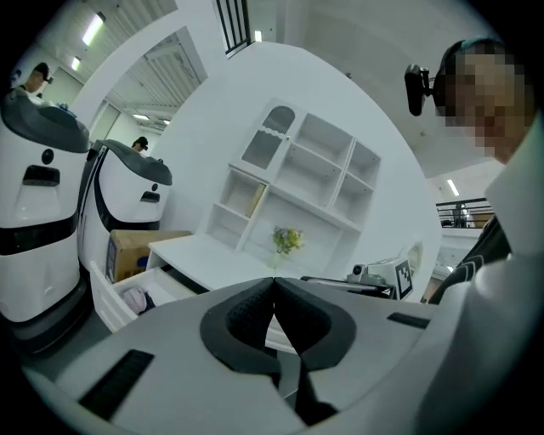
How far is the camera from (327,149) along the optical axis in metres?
1.095

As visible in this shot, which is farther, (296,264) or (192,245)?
(296,264)

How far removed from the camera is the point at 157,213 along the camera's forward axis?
810 mm

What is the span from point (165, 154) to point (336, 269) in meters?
2.014

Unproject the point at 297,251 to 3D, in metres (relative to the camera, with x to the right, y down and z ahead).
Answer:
(0.208, 0.292, 1.065)

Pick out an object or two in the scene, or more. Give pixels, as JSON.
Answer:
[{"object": "open drawer", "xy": [111, 293]}]

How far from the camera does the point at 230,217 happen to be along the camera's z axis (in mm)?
1045

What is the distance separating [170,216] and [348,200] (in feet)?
5.550

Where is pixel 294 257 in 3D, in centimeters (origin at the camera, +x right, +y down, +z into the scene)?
(18.7, 34.4, 106.3)

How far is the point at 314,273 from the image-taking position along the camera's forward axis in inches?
41.84

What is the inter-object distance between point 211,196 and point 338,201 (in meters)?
1.145

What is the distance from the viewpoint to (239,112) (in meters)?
1.105

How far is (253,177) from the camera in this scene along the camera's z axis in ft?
2.688

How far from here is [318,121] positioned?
2.906 feet

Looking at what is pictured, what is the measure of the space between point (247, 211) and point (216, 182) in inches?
20.21

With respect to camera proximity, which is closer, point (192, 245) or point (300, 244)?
point (192, 245)

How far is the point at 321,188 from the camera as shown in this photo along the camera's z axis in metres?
1.088

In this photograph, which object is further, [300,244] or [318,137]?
[318,137]
